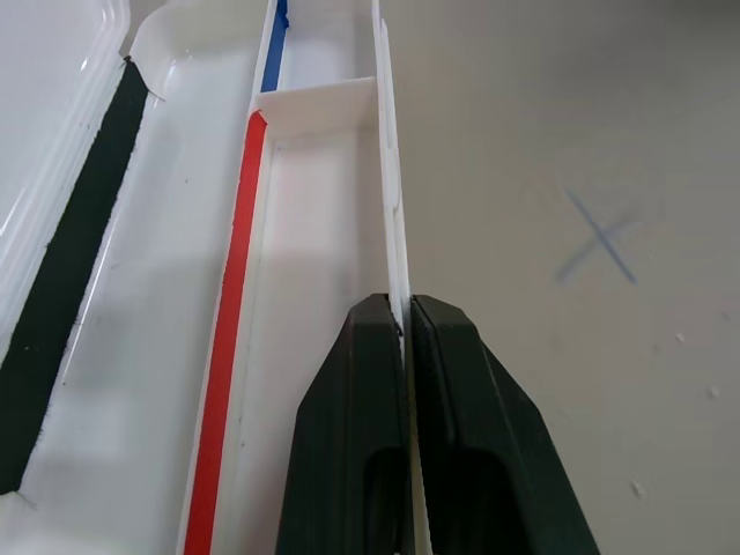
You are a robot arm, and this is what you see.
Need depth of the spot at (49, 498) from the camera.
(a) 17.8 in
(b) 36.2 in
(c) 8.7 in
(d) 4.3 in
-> (d) 4.3 in
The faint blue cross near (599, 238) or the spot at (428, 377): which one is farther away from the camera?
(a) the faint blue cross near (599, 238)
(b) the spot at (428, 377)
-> (a) the faint blue cross near (599, 238)
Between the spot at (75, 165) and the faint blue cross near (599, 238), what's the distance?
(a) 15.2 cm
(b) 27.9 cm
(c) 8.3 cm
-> (a) 15.2 cm
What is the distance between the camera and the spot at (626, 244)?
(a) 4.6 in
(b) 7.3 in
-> (a) 4.6 in
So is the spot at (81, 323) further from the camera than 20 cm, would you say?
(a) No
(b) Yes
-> (a) No
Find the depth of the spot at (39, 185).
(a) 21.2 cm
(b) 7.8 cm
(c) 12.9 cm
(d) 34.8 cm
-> (c) 12.9 cm
